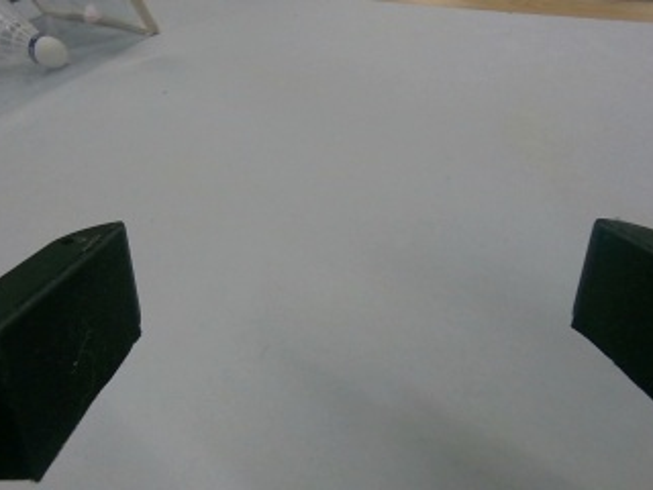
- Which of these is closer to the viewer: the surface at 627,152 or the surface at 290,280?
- the surface at 290,280
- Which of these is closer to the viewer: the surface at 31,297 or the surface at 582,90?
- the surface at 31,297
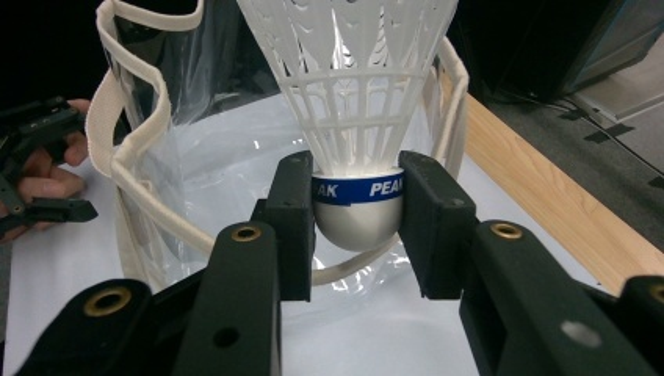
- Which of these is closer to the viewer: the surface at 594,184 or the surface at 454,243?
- the surface at 454,243
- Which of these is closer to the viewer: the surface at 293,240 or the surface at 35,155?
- the surface at 293,240
